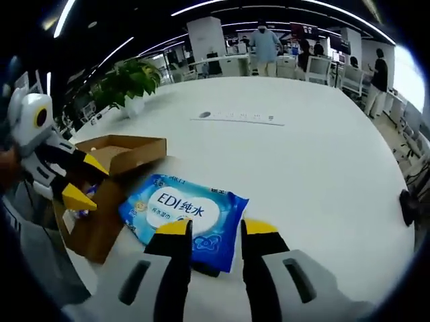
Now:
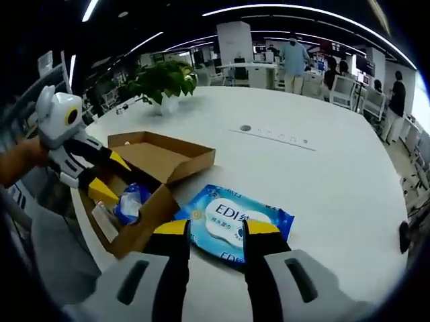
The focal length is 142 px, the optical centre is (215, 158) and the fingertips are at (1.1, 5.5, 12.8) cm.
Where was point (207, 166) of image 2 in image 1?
[159, 157]
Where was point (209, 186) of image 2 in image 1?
[154, 175]
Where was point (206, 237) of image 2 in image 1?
[146, 229]
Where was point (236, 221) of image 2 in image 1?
[176, 209]
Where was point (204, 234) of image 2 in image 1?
[144, 226]
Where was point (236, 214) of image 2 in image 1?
[177, 202]
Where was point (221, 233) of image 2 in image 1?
[160, 223]
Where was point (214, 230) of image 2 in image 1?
[153, 221]
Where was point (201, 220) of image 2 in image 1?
[145, 212]
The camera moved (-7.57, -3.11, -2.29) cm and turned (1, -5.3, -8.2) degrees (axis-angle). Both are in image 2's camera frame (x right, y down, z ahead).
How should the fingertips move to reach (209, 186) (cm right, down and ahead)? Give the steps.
In image 1: (154, 175)
Lens distortion: too large to triangulate
Estimated depth: about 26.3 cm
Right of the camera = (x - centre x) * depth / focal length = (209 - 215) * 26.3 / 142 = -1.1 cm
Down from the camera = (y - centre y) * depth / focal length = (186 - 158) * 26.3 / 142 = 5.2 cm
Offset = (right, down, depth) - fingertips = (-1.1, 5.2, 26.3) - (1.1, 5.5, 12.8) = (-2.2, -0.3, 13.5) cm
Between the fingers? no
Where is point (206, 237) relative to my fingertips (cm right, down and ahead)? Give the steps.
In image 1: (146, 229)
Lens distortion: too large to triangulate
Estimated depth: about 18.4 cm
Right of the camera: about -1.3 cm
Down from the camera: about 11.6 cm
Offset = (right, down, depth) - fingertips = (-1.3, 11.6, 18.4) - (1.1, 5.5, 12.8) = (-2.4, 6.1, 5.6) cm
Between the fingers? no
